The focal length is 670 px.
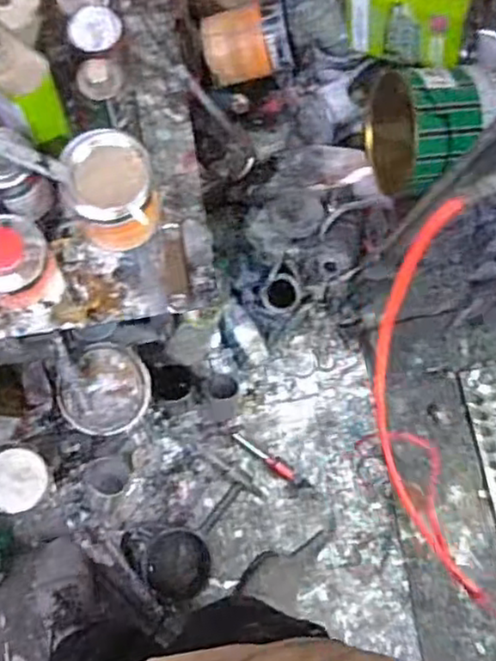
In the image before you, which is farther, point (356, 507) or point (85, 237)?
point (356, 507)

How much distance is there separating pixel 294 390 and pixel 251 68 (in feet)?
2.16

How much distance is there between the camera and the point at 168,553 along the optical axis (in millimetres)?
1288

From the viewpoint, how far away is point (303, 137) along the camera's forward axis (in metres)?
1.14

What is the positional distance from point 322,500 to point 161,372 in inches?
16.85

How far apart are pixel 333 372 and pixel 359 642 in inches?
21.48

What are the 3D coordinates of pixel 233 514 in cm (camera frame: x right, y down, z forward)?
(-3.0, 37.5, 136.0)

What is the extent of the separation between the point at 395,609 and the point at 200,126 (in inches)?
39.62

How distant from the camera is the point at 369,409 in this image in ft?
4.68

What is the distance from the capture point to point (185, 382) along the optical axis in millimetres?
1342

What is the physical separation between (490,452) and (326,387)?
0.37 m

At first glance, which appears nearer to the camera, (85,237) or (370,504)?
(85,237)

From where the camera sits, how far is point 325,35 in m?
1.07

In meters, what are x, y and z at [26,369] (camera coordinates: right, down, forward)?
(-0.452, 0.079, 1.359)

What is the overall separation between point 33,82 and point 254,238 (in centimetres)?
52.0

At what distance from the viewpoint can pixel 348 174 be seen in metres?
1.12

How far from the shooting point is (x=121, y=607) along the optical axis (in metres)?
1.27

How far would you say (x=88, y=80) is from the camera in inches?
32.49

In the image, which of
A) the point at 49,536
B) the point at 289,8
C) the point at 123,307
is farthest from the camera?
the point at 49,536

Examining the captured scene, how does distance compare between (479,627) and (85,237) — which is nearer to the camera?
(85,237)

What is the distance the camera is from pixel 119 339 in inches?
47.50

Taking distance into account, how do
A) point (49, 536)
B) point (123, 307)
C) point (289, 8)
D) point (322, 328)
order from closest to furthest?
point (123, 307) → point (289, 8) → point (49, 536) → point (322, 328)

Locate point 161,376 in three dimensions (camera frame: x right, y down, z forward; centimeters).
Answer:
(-17.4, 9.3, 134.5)
